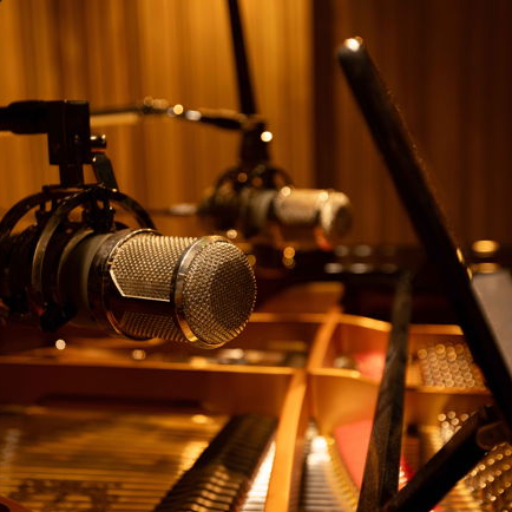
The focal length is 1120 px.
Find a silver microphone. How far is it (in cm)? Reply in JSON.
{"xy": [159, 286], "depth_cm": 56.5}
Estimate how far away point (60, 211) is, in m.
0.585
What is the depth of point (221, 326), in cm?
57.3
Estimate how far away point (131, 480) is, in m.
0.790
